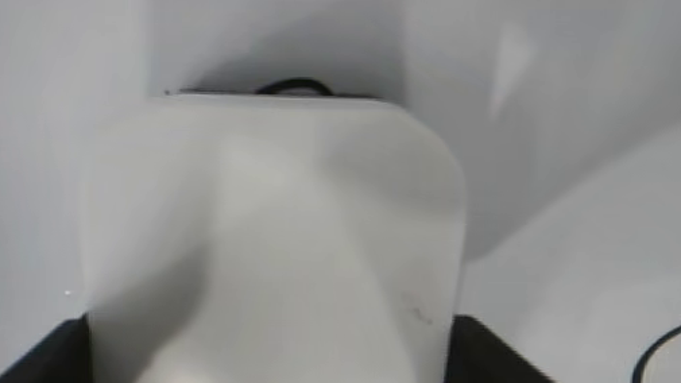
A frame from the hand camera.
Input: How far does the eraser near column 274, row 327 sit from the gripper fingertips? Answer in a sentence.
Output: The Euclidean distance from the gripper fingertips to the eraser near column 274, row 327 is 15mm.
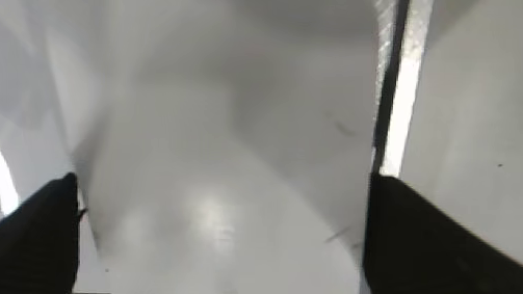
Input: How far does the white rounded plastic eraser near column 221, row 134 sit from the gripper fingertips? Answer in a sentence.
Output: The Euclidean distance from the gripper fingertips to the white rounded plastic eraser near column 221, row 134 is 23mm.
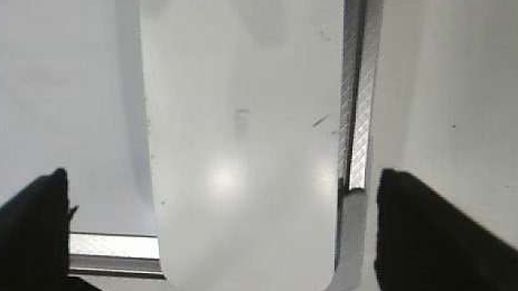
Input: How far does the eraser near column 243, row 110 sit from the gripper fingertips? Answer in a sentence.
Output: The Euclidean distance from the gripper fingertips to the eraser near column 243, row 110 is 57mm.
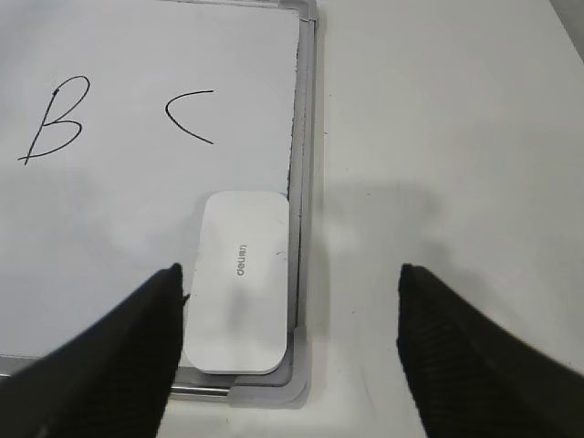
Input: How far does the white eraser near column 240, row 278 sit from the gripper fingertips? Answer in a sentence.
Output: The Euclidean distance from the gripper fingertips to the white eraser near column 240, row 278 is 152mm.
